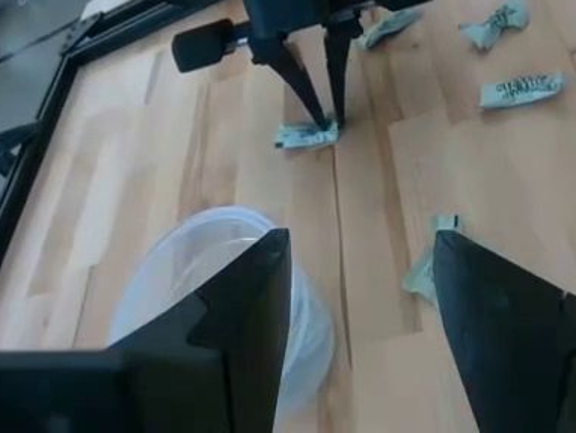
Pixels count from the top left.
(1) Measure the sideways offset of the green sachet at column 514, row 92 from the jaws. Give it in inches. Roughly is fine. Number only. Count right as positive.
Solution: 5
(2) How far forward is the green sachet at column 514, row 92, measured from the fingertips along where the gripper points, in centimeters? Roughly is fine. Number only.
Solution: 22
